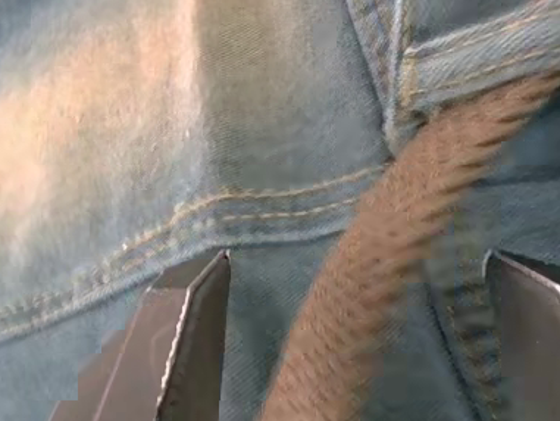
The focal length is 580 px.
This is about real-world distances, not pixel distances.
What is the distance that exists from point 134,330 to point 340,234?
0.061 metres

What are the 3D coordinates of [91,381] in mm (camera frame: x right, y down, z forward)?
(-22, 20, 68)

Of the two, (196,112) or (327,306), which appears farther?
(196,112)

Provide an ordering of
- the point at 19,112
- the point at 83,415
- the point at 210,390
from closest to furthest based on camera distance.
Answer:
the point at 83,415
the point at 210,390
the point at 19,112

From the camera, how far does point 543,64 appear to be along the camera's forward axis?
0.097 metres

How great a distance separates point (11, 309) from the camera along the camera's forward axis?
18.1 centimetres

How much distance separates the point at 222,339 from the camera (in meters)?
0.108

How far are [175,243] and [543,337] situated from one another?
0.095 metres

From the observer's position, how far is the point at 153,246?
0.510 ft

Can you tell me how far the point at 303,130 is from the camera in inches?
5.59

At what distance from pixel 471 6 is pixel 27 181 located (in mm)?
151

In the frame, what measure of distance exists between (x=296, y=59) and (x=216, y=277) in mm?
73

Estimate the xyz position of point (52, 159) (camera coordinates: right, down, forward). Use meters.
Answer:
(-0.075, -0.017, 0.195)

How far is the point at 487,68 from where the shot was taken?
0.105 meters

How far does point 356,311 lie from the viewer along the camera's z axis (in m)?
0.101

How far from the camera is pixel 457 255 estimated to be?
0.109 meters

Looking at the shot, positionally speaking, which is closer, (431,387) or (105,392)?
(105,392)

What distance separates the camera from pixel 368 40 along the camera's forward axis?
141mm

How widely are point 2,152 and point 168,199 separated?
90 mm

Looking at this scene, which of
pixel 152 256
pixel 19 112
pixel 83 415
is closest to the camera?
pixel 83 415

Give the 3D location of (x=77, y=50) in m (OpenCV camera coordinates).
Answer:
(-0.071, -0.056, 0.209)

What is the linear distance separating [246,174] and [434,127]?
0.051 m
